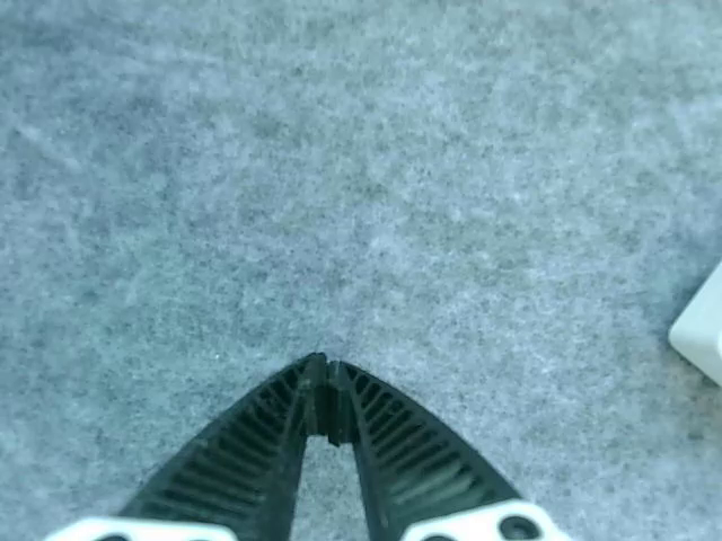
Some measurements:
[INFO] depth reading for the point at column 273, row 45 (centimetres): 14.0
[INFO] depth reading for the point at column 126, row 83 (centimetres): 13.9
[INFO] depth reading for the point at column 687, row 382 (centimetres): 13.4
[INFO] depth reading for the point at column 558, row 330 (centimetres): 13.5
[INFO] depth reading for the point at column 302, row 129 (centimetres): 13.8
